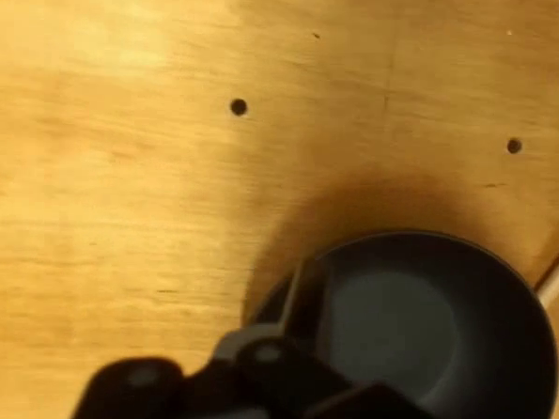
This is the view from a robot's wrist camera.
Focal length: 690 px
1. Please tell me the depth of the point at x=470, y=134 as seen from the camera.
Maybe 390 millimetres.
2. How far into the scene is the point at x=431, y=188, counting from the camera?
Around 397 millimetres.
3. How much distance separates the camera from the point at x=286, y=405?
Depth: 102 millimetres.
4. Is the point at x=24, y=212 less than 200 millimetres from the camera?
no
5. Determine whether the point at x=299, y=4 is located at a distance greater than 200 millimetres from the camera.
yes
